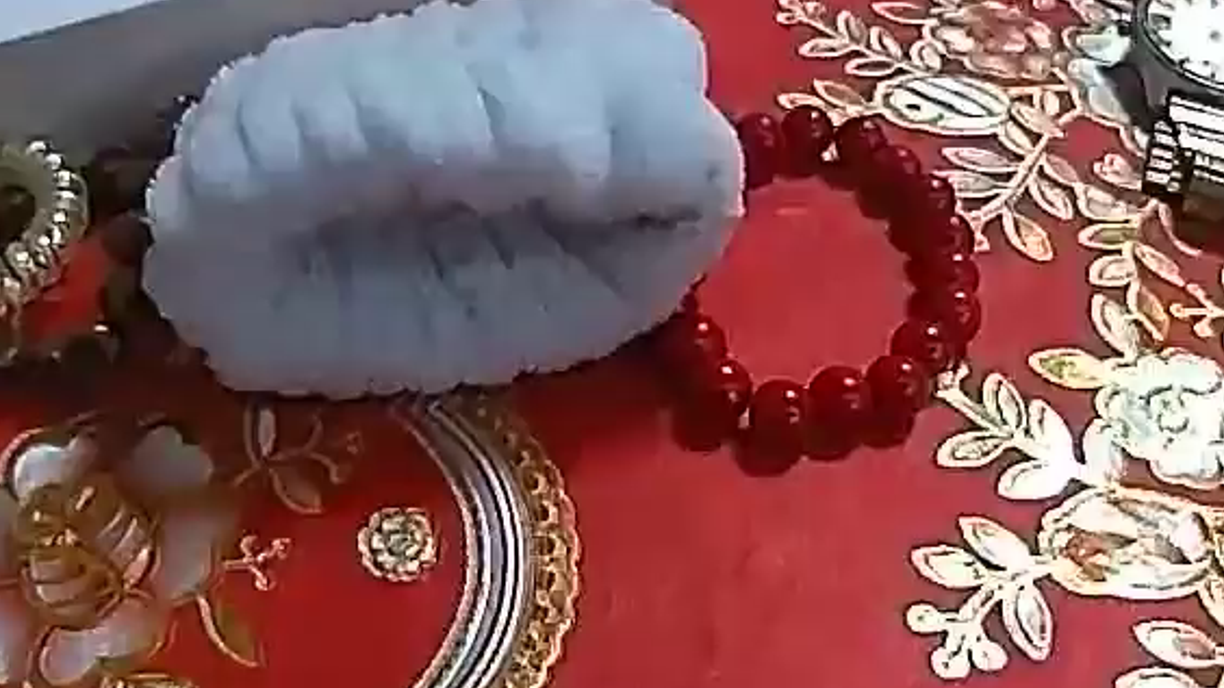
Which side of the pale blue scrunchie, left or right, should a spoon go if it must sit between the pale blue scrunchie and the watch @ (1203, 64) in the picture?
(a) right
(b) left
a
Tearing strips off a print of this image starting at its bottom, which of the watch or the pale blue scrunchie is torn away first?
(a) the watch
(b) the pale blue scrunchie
b
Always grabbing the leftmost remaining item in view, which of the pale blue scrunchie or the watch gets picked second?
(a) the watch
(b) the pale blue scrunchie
a
